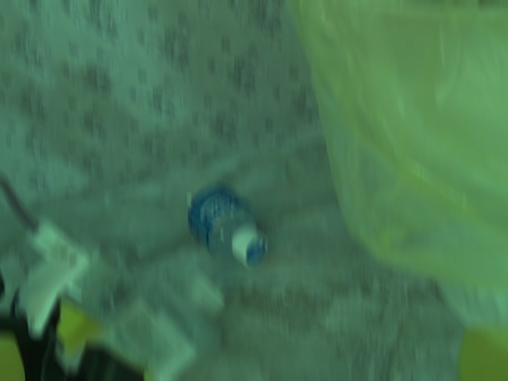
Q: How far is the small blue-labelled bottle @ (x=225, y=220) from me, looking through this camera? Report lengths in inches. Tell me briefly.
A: The small blue-labelled bottle @ (x=225, y=220) sits about 18.1 in away.
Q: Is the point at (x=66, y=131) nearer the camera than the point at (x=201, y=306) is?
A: No.
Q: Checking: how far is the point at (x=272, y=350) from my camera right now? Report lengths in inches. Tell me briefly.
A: 16.0 in.
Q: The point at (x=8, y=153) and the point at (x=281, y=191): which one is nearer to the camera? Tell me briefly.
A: Looks like the point at (x=281, y=191).
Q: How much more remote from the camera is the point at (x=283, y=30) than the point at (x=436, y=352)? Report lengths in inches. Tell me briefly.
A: About 5.3 in further away.
